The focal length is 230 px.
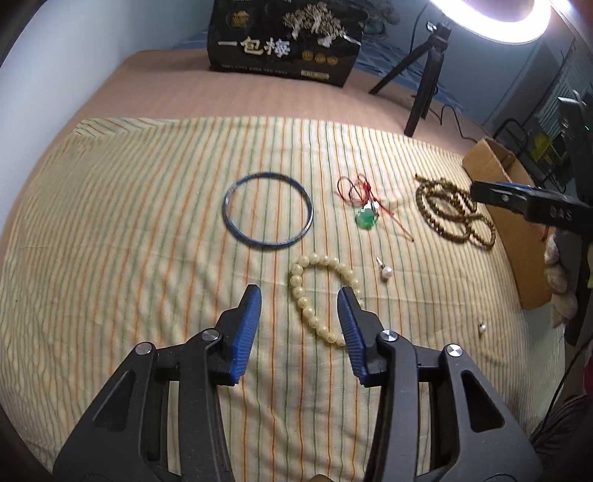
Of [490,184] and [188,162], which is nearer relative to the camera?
[490,184]

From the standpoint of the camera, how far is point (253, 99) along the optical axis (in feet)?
0.820

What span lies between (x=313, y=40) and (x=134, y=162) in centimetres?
29.9

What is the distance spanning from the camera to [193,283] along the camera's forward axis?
13.3cm

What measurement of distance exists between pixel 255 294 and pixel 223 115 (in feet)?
0.685

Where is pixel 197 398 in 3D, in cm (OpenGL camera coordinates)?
(-2.6, -4.4, -4.5)

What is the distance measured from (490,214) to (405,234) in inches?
7.48

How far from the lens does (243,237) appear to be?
154 millimetres

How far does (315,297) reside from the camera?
0.480 feet

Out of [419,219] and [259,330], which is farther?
[419,219]

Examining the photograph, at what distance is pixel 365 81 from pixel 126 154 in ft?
1.430

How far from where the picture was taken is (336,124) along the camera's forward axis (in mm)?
247

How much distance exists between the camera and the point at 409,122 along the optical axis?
288 millimetres

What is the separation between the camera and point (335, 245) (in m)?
0.169

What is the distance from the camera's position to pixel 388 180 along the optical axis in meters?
0.218

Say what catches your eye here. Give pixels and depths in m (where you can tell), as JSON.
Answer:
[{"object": "dark thin ring", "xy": [269, 210]}, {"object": "small pearl", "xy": [386, 273], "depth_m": 0.162}, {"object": "cream bead bracelet", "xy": [315, 293]}, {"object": "striped cloth", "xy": [148, 223], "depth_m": 0.144}]

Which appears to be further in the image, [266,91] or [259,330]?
[266,91]

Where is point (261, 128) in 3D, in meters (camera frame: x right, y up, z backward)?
(-0.037, 0.109, -0.216)
